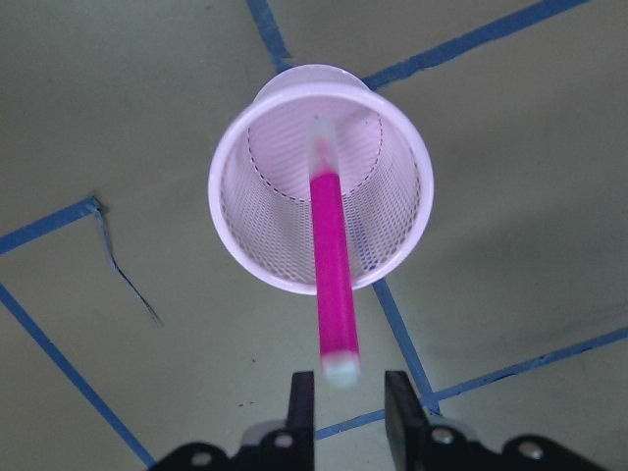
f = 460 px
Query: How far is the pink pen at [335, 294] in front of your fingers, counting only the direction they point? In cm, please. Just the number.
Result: 2.0
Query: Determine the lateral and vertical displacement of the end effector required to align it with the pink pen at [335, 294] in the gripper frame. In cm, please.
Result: left: 0.4, then up: 3.3
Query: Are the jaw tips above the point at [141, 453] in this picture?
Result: yes
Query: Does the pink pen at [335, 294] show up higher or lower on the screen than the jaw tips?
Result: higher
